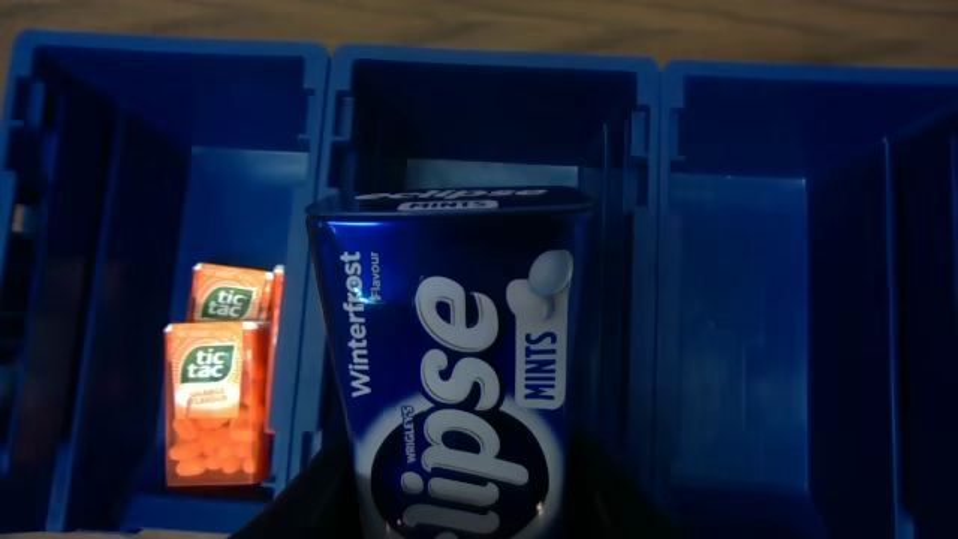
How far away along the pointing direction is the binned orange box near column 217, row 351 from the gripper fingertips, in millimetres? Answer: 76 mm
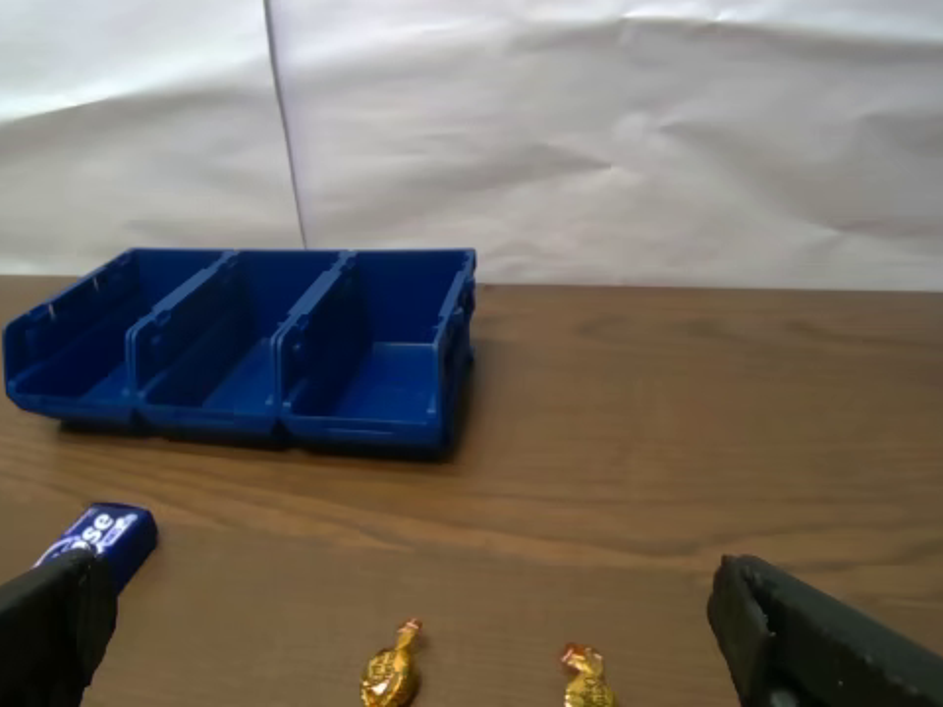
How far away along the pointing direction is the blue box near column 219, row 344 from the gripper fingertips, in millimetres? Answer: 347 mm
